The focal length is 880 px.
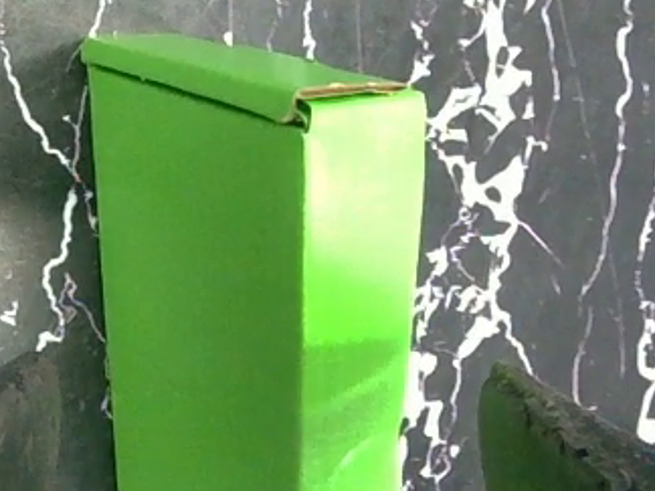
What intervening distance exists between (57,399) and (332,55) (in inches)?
4.96

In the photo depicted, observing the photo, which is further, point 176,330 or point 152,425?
point 152,425

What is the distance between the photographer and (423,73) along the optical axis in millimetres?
254

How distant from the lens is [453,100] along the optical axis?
26.4 cm

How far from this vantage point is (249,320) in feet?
0.517

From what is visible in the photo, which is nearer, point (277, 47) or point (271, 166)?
point (271, 166)

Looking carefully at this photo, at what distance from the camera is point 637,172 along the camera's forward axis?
13.11 inches

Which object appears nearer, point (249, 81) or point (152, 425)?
point (249, 81)

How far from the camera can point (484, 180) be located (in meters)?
0.282

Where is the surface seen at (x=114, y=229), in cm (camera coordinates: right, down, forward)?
(-4.8, -0.4, 19.6)

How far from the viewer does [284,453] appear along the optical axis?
0.157 meters

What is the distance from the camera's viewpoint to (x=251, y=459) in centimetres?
16.7

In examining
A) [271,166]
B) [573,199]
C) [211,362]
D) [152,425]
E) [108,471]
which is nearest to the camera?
[271,166]

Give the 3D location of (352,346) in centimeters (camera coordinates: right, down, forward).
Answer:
(0.4, 1.8, 15.3)

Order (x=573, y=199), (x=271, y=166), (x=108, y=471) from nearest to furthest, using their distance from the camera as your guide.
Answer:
(x=271, y=166), (x=108, y=471), (x=573, y=199)

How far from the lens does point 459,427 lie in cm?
31.4

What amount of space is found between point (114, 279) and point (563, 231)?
0.175 m

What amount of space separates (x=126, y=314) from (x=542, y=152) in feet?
0.520

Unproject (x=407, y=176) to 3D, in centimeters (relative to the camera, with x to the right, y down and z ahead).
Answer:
(1.3, -1.1, 14.8)

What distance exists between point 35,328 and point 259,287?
0.077 m

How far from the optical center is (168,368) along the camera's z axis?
0.615 ft

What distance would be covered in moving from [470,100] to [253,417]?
0.141 metres

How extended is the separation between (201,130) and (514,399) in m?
0.072
